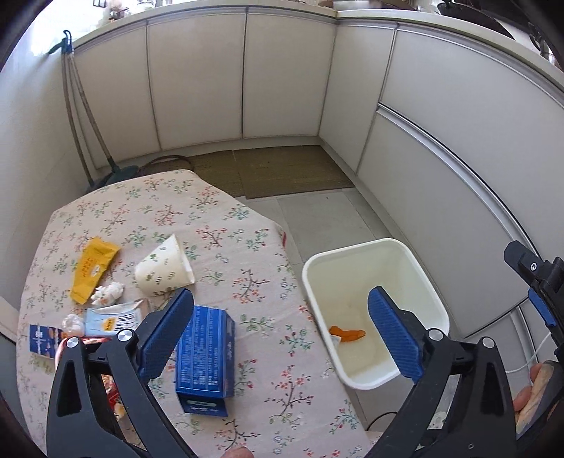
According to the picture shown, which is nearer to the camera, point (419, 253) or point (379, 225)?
point (419, 253)

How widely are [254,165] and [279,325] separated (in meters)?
0.830

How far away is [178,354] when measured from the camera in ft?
0.628

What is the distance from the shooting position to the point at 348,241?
72.1cm

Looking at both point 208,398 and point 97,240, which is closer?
point 208,398

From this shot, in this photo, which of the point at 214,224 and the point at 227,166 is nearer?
the point at 214,224

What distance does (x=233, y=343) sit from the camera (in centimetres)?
24.0

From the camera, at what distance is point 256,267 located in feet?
1.058

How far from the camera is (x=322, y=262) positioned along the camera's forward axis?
347 mm

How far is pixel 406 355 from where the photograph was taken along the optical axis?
0.209 feet

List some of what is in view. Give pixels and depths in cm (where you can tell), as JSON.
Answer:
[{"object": "paper cup", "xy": [164, 271], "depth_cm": 26.3}, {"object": "woven mat", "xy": [275, 169], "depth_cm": 95.9}, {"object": "bench", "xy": [219, 226], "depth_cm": 37.4}, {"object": "white bin", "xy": [416, 268], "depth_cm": 34.2}, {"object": "small blue carton", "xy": [44, 338]}, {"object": "yellow packet", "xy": [92, 268]}]

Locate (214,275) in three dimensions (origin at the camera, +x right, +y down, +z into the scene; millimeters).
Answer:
(-99, 67, 306)

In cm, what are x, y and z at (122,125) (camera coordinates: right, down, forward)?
(-71.6, -47.1, 69.2)

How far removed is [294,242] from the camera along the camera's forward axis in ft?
2.289

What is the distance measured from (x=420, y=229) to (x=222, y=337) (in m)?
0.605

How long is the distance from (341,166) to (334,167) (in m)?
0.038

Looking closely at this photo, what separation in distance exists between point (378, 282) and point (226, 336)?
0.350m

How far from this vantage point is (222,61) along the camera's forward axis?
66.0cm
